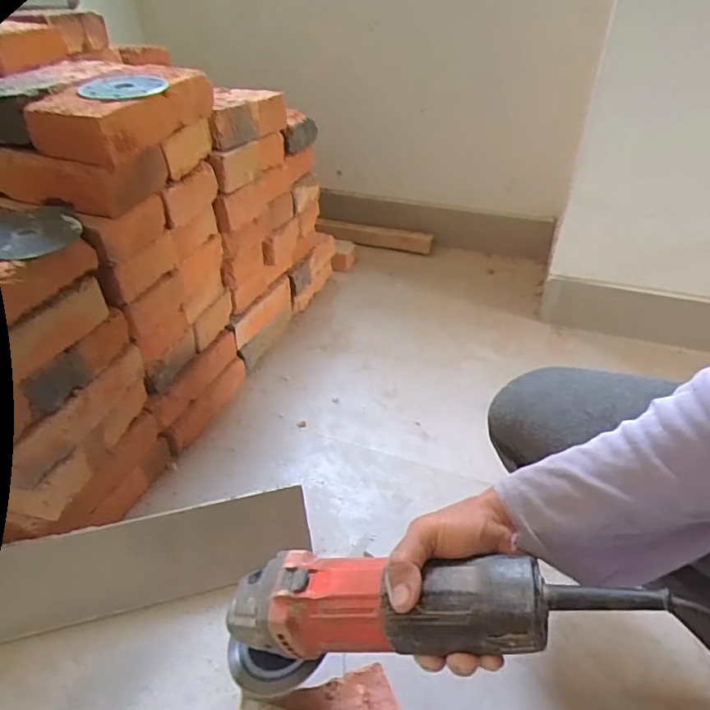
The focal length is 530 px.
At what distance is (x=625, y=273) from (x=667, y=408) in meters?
0.64

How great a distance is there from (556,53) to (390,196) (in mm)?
432

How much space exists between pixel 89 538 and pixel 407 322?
0.65 meters

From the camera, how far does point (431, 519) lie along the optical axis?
371mm

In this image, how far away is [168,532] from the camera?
0.55 m

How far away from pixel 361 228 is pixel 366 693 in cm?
94.8

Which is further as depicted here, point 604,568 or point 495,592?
point 604,568

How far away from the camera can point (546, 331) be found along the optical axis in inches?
38.52

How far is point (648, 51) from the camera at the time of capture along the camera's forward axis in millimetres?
666

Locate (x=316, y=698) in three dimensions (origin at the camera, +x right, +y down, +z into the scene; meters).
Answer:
(-0.032, 0.292, 0.450)

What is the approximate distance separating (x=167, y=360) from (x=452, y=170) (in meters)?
0.84

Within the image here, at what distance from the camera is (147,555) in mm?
553

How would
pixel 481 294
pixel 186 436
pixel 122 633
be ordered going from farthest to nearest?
pixel 481 294, pixel 186 436, pixel 122 633

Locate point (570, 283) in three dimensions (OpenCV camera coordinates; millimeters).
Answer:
(382, -126, 940)

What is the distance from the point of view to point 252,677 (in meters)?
0.42

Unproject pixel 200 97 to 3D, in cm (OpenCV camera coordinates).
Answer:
(-16.8, -28.0, 57.6)

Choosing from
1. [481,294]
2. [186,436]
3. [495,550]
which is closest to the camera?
[495,550]

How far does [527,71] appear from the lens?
100.8 cm

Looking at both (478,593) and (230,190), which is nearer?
(478,593)

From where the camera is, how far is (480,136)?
1.15 meters

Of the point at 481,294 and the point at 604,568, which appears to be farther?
the point at 481,294

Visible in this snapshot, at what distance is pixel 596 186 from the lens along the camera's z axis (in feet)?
2.70

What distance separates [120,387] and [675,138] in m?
0.81
